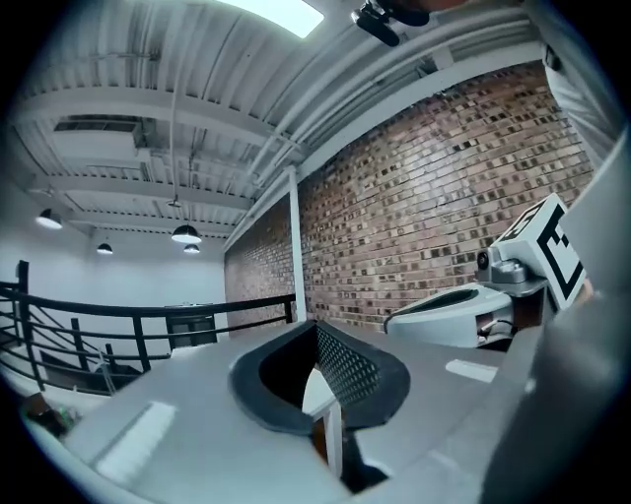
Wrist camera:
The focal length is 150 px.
(1) How far are the spot at pixel 359,254 and the spot at pixel 257,192 from each other?
[A] 1.8 meters
[B] 4.2 meters
[C] 2.7 meters
Solution: [C]
(2) Tell me the distance from the viewpoint to the spot at pixel 325,273.
[A] 0.7 meters
[B] 1.4 meters
Solution: [B]
(3) Under 2 meters from the camera, the spot at pixel 257,192?
[A] Yes
[B] No
Solution: [B]
(4) If I'm looking through this camera, how far away is the spot at pixel 359,254?
[A] 1.2 meters
[B] 3.0 meters
[C] 4.7 meters
[D] 1.9 meters
Solution: [A]
(5) Is it the spot at pixel 281,281 or the spot at pixel 379,143 that's closer to the camera?
[A] the spot at pixel 281,281
[B] the spot at pixel 379,143
Solution: [B]
(6) Which one is closer to the lens, the spot at pixel 316,215 or the spot at pixel 277,200, in this image?
[A] the spot at pixel 316,215
[B] the spot at pixel 277,200
Solution: [A]
(7) How far do you reckon the spot at pixel 316,215 is from the spot at pixel 325,273?
[A] 0.6 meters
[B] 1.2 meters
Solution: [A]
